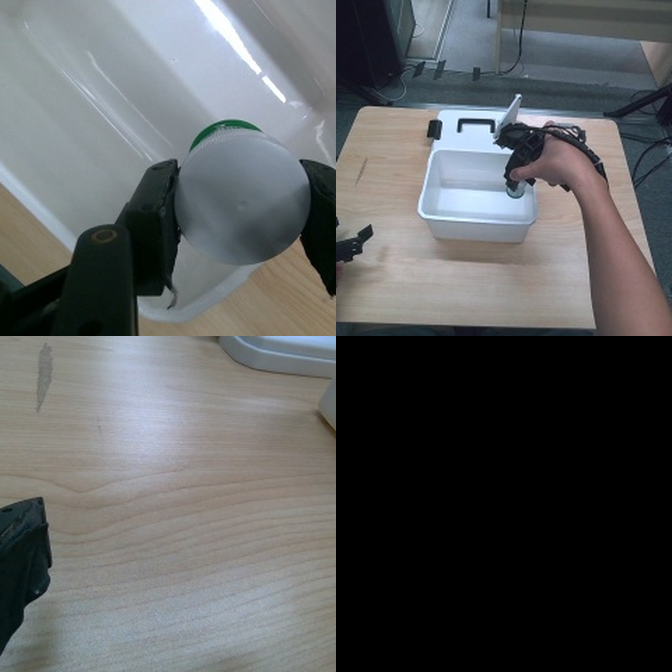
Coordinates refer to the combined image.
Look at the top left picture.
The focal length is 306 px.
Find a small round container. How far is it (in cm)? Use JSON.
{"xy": [240, 196], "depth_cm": 8.3}
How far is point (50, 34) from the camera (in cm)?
24.2
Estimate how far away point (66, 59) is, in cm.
24.6
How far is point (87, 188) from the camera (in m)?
0.19
